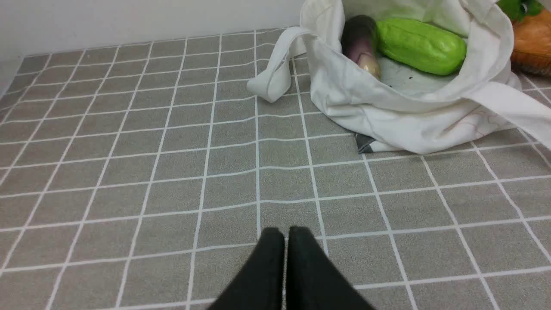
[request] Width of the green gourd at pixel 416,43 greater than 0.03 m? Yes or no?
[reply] yes
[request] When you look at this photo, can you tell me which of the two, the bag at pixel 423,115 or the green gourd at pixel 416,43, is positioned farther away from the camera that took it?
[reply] The green gourd.
